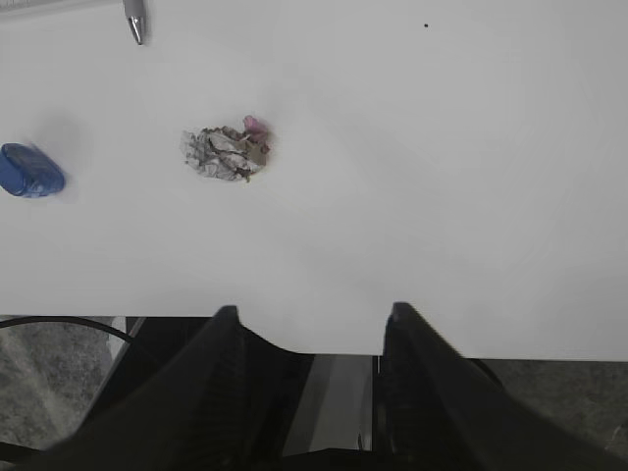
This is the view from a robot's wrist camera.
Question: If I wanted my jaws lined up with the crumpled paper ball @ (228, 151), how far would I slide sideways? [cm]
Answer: 4.8cm left.

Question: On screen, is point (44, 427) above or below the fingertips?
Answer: Below.

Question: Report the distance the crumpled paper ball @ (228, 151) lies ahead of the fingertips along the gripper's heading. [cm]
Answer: 19.2cm.

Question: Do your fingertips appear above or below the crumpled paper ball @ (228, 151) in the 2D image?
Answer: Below.

